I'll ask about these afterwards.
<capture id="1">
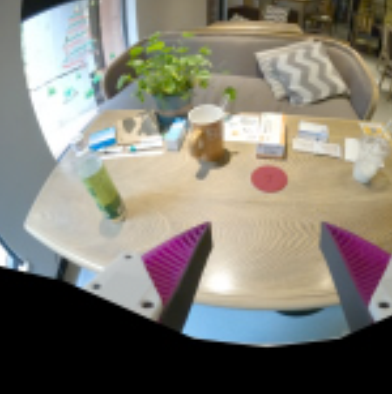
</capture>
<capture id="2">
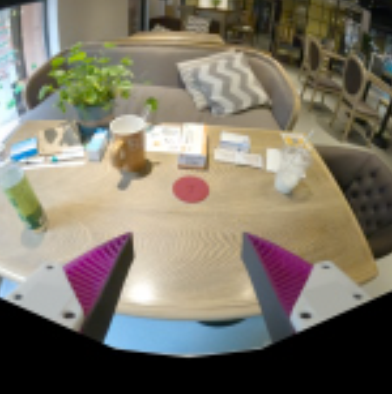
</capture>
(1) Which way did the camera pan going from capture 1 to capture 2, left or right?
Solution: Right.
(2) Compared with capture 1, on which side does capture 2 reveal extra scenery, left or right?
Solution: Right.
